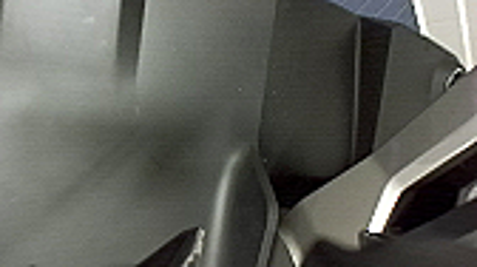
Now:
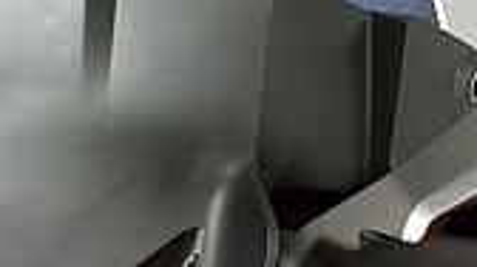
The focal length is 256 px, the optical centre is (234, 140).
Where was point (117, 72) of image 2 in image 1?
[144, 65]
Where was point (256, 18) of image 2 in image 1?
[262, 21]
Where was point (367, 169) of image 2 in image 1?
[353, 158]
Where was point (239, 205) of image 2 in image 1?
[244, 184]
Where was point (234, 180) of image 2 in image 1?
[239, 164]
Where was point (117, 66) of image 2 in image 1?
[144, 60]
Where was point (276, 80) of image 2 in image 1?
[276, 77]
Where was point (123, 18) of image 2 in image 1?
[150, 18]
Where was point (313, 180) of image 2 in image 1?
[306, 167]
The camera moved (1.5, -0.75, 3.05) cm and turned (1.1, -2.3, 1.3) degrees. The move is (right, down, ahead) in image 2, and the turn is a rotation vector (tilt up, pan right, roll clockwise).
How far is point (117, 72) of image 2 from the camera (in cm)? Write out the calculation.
In image 1: (144, 65)
Lens distortion: small
Without the rotation = (144, 65) rotated by (-1.1, 2.3, -1.3) degrees = (154, 73)
Disparity in x = 154 − 117 = 37 px
Pixels from centre = 154 − 234 = -80 px
Depth = (focal length × move right − pixels from centre × move ahead) / disparity = (256 × 1.5 − (-80) × 3.05) / 37 = (384 − (-244)) / 37 = 628 / 37 = 17.0 cm
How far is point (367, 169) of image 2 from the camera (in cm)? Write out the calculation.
In image 1: (353, 158)
Lens distortion: small
Without the rotation = (353, 158) rotated by (-1.1, 2.3, -1.3) degrees = (366, 160)
Disparity in y = 160 − 169 = -9 px, too small to triangulate
Depth ≈ 31.8 cm
